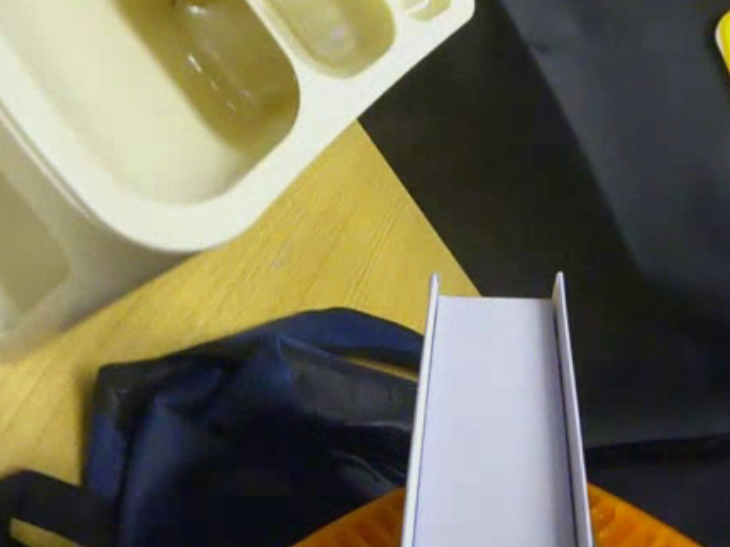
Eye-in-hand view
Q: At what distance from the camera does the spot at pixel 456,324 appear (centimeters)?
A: 15.6 centimeters or so.
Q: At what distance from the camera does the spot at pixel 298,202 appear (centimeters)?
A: 39.0 centimeters or so.
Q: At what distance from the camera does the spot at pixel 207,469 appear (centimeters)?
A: 19.8 centimeters or so.
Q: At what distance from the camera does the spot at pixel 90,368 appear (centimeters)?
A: 21.3 centimeters or so.
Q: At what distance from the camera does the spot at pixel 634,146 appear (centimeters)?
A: 42.4 centimeters or so.
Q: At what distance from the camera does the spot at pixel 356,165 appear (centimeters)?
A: 47.1 centimeters or so.
